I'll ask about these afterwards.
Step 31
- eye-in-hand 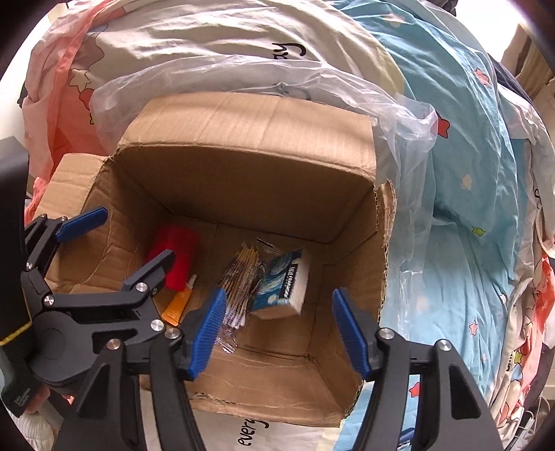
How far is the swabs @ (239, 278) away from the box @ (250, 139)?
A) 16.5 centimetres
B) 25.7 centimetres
A
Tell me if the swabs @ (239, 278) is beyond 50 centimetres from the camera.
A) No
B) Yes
A
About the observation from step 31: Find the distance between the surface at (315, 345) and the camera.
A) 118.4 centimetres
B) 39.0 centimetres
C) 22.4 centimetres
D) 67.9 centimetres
C
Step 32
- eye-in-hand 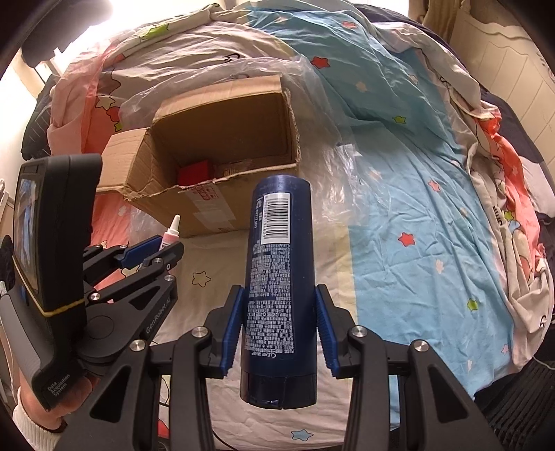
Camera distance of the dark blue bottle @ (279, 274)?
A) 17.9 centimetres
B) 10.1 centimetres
B
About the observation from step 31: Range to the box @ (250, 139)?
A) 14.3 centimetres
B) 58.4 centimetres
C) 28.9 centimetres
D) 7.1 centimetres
A
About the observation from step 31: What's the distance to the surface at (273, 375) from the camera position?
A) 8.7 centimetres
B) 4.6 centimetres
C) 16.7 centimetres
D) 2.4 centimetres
C
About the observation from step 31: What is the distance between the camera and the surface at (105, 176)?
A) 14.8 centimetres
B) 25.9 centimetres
A
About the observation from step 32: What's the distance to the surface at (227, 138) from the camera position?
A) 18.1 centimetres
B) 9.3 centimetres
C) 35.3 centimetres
C
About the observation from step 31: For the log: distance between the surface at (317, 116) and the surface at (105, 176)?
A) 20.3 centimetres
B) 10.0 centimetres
A
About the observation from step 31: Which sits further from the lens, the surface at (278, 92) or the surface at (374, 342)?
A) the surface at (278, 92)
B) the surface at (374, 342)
A
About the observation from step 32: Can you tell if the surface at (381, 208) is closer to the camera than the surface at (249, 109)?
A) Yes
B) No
B
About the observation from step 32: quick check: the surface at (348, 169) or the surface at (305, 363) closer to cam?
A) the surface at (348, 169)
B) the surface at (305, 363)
B
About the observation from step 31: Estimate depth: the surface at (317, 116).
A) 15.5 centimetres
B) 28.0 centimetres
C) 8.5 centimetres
A
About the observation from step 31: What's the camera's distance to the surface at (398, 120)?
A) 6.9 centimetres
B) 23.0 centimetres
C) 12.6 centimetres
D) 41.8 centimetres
C
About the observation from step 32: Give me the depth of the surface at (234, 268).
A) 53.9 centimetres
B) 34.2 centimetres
B
